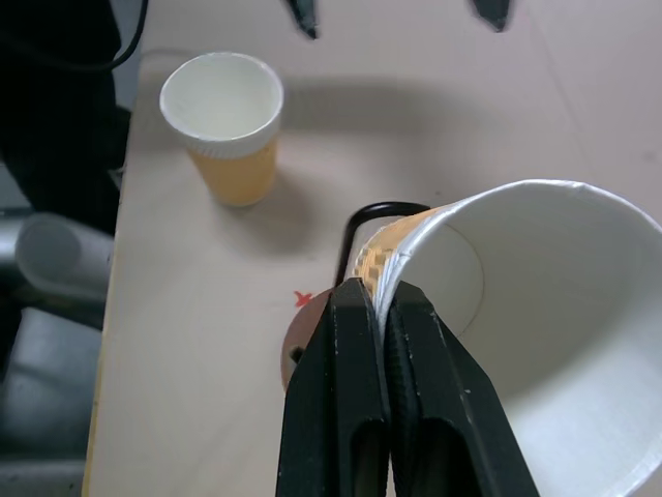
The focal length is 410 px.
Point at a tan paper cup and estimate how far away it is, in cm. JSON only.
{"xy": [221, 100], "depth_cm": 27.1}
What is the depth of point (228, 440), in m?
0.247
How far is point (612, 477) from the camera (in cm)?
9.3
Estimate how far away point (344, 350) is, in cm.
6.6
